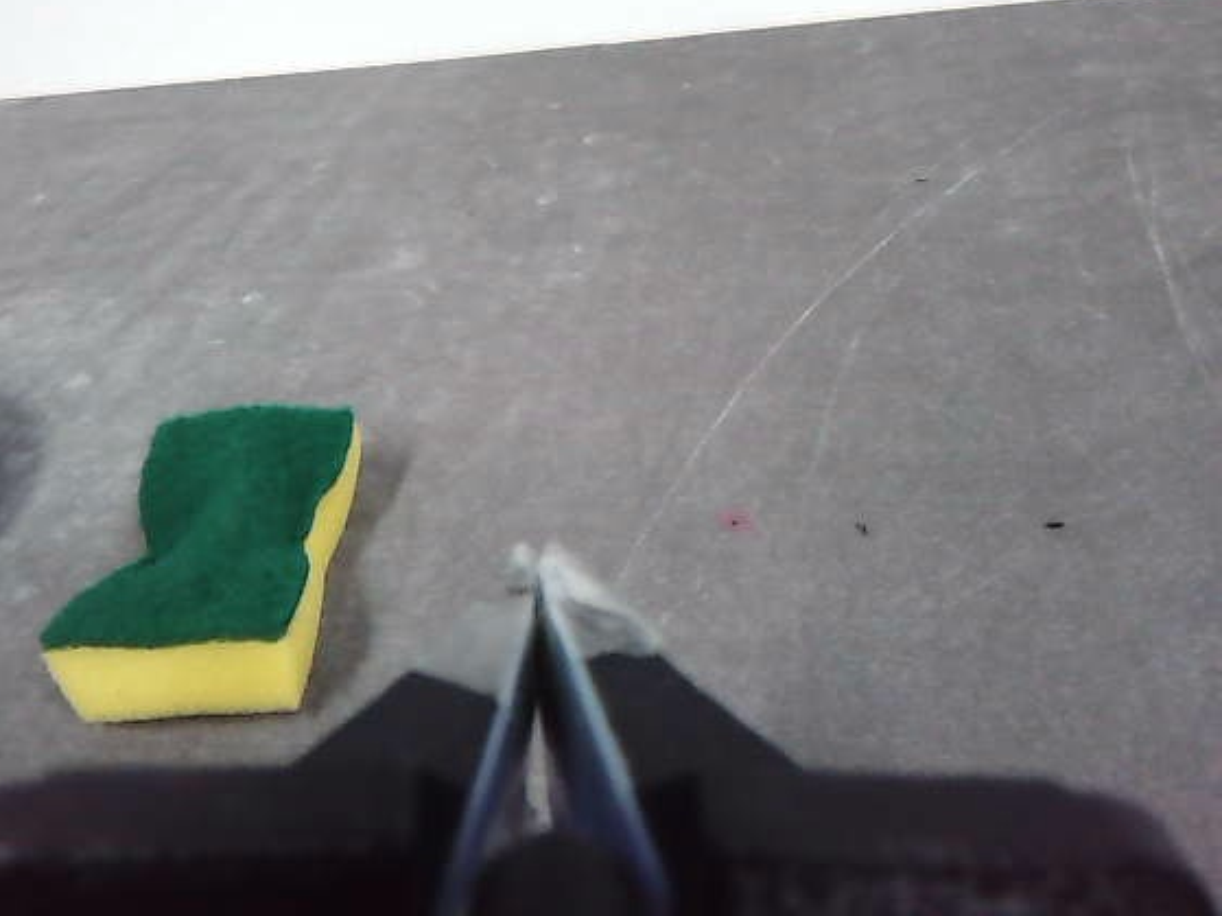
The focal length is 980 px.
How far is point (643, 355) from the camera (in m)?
0.394
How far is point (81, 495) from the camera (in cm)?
36.5
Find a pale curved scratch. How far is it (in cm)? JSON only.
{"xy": [976, 171], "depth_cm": 48.8}
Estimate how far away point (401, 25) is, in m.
0.781
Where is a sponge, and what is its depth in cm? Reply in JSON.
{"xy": [200, 630], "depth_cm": 25.4}
